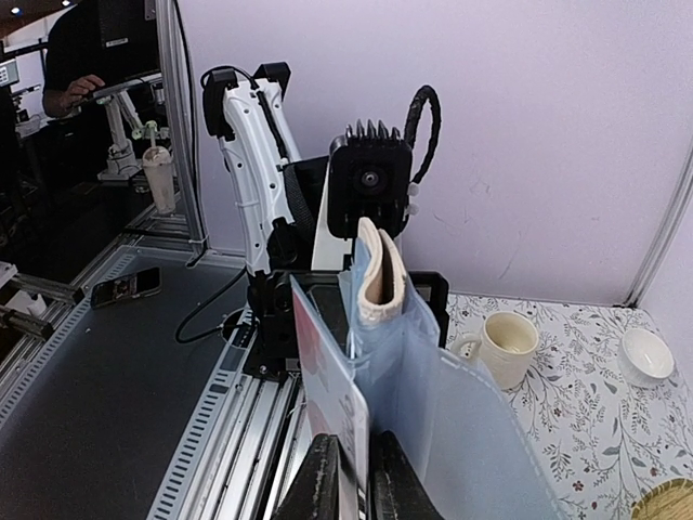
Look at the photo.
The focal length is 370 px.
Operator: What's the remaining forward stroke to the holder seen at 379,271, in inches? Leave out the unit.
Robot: 1.1
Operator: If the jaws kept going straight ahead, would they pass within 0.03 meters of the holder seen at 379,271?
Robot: no
